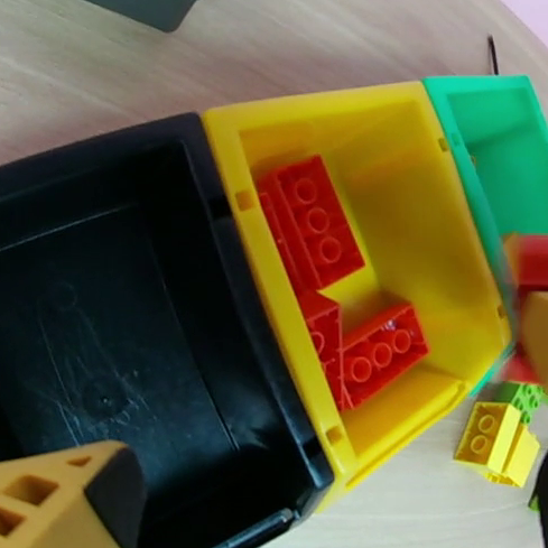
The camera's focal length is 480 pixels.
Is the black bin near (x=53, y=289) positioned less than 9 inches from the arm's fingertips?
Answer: Yes
